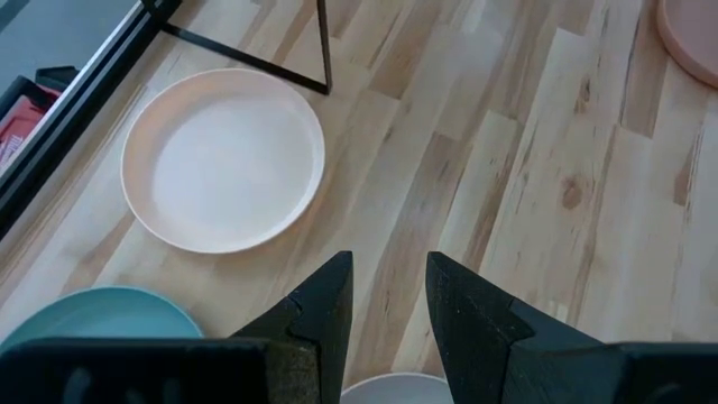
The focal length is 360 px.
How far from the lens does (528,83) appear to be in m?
0.403

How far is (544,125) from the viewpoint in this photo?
388 mm

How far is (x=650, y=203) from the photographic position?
366mm

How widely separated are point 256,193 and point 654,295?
0.389 metres

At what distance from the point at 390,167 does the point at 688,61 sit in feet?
1.208

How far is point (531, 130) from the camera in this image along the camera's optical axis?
1.264 feet

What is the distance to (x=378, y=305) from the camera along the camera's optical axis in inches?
12.76

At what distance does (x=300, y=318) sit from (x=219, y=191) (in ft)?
1.014

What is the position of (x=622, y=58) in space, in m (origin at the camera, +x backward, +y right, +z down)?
(-0.420, 0.305, -0.171)

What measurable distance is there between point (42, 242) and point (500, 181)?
0.435m

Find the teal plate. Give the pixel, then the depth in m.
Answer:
(101,326), 0.304 m

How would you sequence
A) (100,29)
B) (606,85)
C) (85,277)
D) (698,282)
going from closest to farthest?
(85,277) → (698,282) → (606,85) → (100,29)

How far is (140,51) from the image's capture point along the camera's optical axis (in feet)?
1.265

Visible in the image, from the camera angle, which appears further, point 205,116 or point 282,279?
point 205,116

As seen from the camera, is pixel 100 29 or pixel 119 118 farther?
pixel 100 29

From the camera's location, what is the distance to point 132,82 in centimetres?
37.8

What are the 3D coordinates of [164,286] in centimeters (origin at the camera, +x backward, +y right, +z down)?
(-31.9, -17.4, 7.2)

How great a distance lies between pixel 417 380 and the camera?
0.299m
